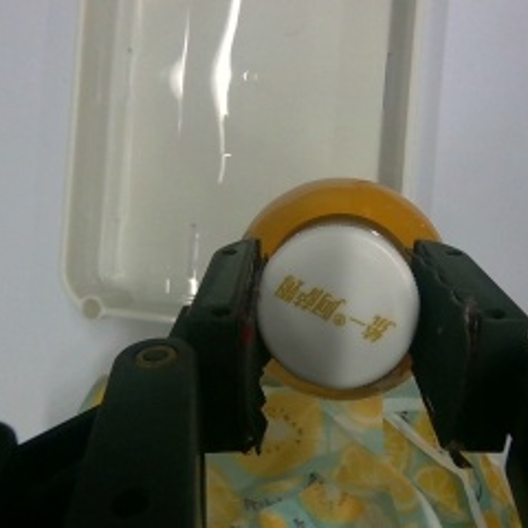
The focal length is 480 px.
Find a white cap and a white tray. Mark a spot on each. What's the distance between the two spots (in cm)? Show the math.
White cap: at (339, 295), depth ≈ 9.0 cm
White tray: at (243, 100), depth ≈ 31.0 cm
Gap in the image plane ≈ 12.0 cm
Depth gap = 31.0 − 9.0 = 22.0 cm
Straight-line distance = √(gap in the image plane² + depth gap²) = √(12.0² + 22.0²) = 25.1 cm
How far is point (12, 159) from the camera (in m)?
0.34
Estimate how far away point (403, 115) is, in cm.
29.7
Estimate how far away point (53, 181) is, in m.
0.33
